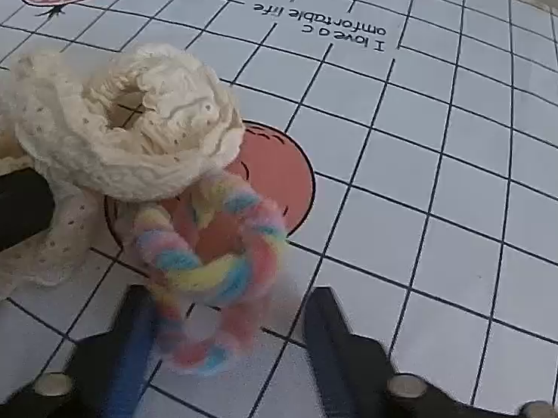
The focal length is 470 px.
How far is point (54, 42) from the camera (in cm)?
21.5
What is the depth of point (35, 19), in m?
0.231
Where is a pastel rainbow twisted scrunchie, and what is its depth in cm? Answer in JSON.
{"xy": [235, 282], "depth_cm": 10.6}
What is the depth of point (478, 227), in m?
0.141
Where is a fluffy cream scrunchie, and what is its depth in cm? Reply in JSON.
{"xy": [184, 128], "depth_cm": 14.1}
